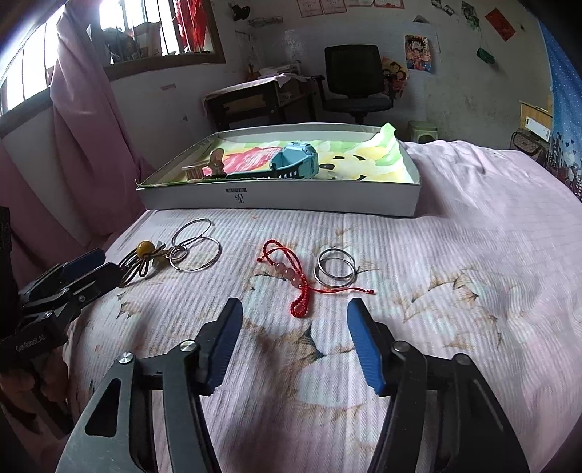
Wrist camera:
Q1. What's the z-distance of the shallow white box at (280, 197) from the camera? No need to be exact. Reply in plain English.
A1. The camera sees the shallow white box at (280, 197) at a depth of 0.21 m.

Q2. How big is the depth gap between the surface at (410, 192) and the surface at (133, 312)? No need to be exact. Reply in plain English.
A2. Along the optical axis, the surface at (410, 192) lies beyond the surface at (133, 312) by 0.05 m.

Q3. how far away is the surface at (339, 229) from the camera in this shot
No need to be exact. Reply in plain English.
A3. Seen from the camera, the surface at (339, 229) lies at a depth of 0.20 m.

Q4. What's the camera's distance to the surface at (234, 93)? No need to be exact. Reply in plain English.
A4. From the viewpoint of this photo, the surface at (234, 93) is 0.88 m away.

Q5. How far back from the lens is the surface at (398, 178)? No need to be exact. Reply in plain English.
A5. Measured from the camera, the surface at (398, 178) is 0.25 m away.

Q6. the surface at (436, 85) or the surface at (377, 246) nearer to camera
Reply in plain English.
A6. In the depth comparison of the surface at (436, 85) and the surface at (377, 246), the closer one is the surface at (377, 246).

